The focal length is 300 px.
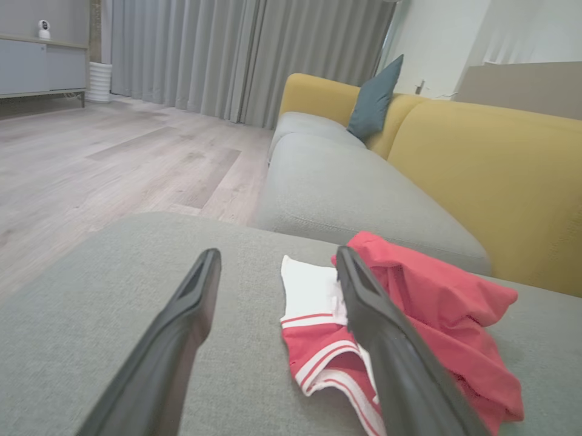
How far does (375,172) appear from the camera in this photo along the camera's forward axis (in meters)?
1.071

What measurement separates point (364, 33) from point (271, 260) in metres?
3.701

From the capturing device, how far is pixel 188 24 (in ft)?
10.664

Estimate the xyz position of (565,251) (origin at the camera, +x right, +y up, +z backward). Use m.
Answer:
(0.579, -0.070, -0.628)

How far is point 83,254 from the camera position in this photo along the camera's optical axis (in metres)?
0.341

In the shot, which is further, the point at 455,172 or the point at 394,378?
the point at 455,172

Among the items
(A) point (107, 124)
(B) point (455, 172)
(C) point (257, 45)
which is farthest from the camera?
(C) point (257, 45)

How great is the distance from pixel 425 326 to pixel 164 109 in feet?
12.099

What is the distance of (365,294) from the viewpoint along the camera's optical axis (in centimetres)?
8.0

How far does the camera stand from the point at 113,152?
66.93 inches

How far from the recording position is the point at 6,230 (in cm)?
85.8

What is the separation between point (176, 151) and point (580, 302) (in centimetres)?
204.9

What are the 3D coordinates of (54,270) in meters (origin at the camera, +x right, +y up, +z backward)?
(-0.264, -0.058, -0.310)

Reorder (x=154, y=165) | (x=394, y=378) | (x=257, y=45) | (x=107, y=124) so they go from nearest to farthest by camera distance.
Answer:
(x=394, y=378), (x=154, y=165), (x=107, y=124), (x=257, y=45)

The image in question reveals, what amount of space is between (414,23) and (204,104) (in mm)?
2337

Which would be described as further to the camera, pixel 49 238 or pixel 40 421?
pixel 49 238

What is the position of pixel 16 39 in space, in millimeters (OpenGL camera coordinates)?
(-1706, 1118, -1714)

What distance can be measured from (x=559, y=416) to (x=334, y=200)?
53.4 centimetres

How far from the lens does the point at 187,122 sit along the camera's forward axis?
2.940 meters

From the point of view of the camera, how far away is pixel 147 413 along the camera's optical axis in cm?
5.0

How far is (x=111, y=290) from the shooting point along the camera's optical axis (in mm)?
287

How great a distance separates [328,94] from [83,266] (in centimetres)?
276.0

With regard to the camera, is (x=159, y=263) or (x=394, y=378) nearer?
(x=394, y=378)
